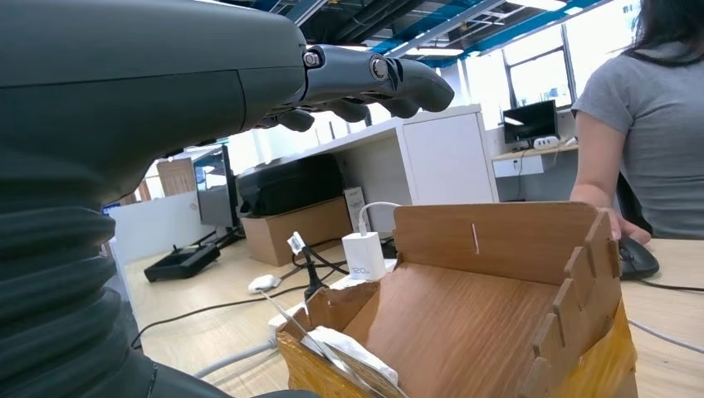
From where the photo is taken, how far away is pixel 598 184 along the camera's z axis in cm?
82.2
